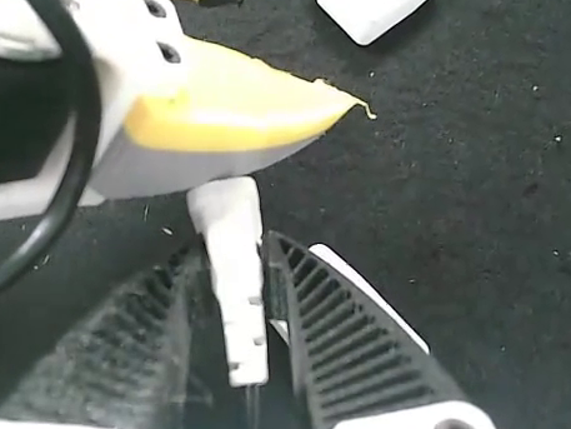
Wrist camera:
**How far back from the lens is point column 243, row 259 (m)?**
About 0.123 metres

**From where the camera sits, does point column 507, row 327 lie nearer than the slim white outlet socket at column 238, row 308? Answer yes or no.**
No

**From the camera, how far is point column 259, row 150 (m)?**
About 0.113 metres

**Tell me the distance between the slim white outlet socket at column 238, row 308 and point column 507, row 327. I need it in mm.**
About 114 millimetres

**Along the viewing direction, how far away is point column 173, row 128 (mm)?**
About 98 millimetres

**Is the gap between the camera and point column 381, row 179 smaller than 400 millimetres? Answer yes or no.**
Yes

